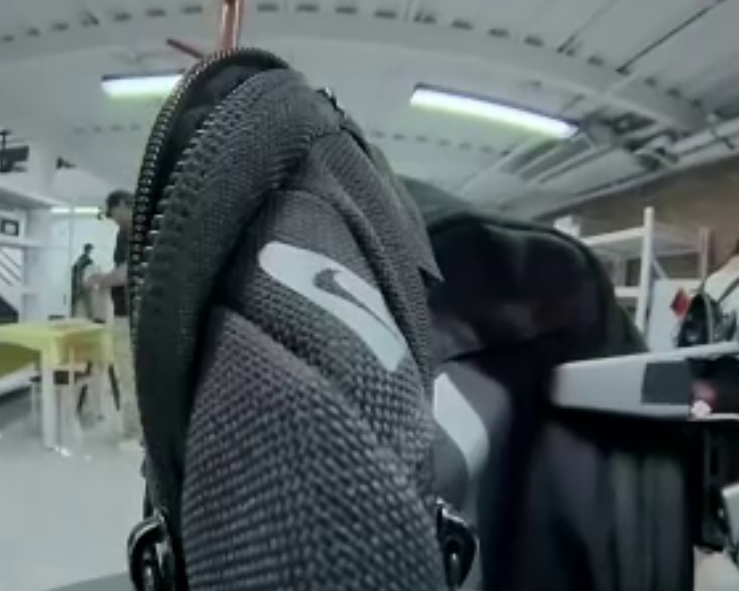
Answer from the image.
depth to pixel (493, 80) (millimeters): 2982
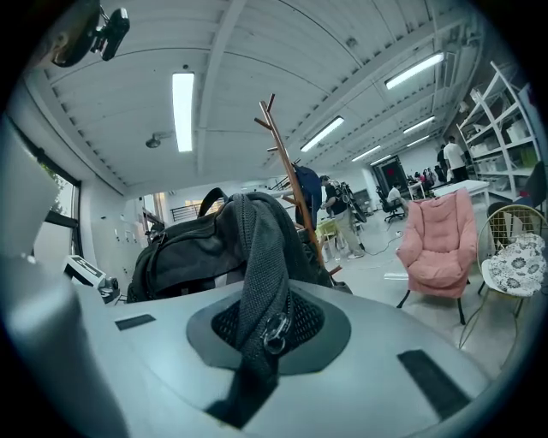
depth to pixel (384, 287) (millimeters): 1153
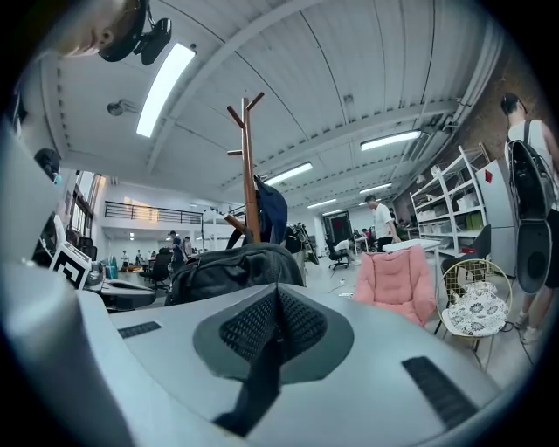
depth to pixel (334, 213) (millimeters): 5145
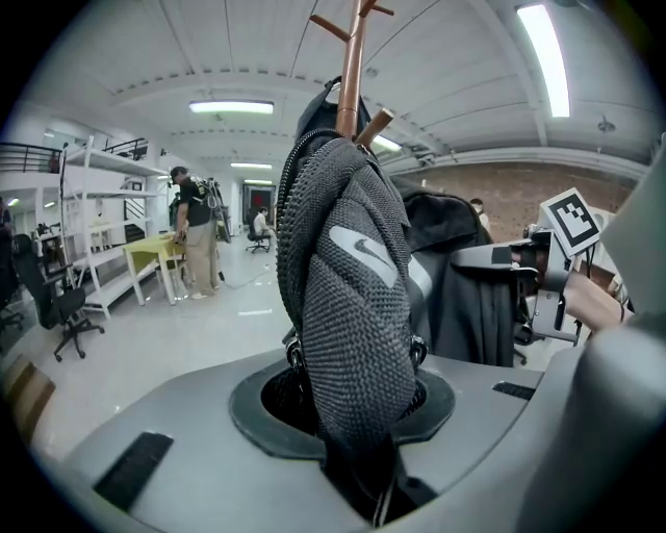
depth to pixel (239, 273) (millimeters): 2523
